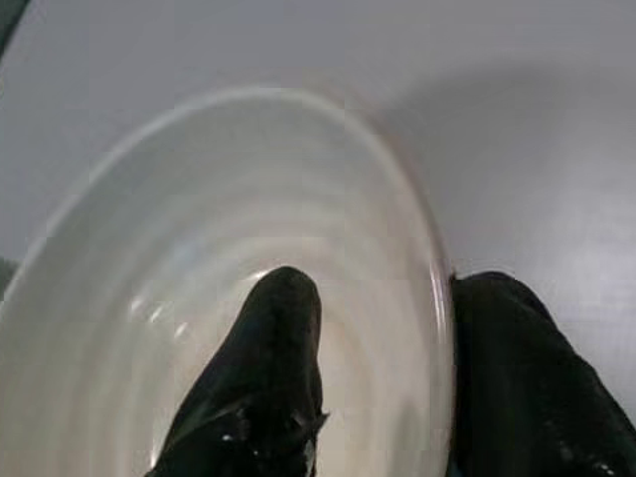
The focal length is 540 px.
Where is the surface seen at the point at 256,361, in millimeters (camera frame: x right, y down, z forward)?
(-8, 16, 72)

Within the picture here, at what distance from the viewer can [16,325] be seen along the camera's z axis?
0.170 m

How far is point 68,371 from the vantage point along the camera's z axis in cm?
17.6

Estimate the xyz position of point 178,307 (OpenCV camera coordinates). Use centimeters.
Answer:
(-4.6, 2.3, 18.1)

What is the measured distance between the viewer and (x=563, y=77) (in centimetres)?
15.6

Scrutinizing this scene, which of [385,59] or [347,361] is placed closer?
[347,361]

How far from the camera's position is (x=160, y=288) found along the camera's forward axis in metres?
0.181

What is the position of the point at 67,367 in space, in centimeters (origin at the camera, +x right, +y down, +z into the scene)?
(-8.0, 4.1, 17.6)

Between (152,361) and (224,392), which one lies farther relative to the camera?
(152,361)

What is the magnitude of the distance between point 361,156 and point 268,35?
0.534 ft

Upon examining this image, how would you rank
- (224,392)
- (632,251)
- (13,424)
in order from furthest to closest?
1. (13,424)
2. (632,251)
3. (224,392)

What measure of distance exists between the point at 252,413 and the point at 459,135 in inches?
5.04

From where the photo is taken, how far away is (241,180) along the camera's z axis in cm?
16.1

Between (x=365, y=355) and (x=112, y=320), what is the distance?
9.0cm

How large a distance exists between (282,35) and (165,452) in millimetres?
224

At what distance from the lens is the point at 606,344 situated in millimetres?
123

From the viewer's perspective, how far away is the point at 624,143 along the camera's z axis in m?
0.137

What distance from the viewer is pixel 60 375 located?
17.5 cm

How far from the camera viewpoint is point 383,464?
4.80 inches

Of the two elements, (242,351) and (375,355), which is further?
(375,355)

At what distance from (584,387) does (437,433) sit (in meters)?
0.021

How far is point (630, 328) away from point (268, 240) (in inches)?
3.97

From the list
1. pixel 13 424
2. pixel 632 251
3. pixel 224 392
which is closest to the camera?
pixel 224 392
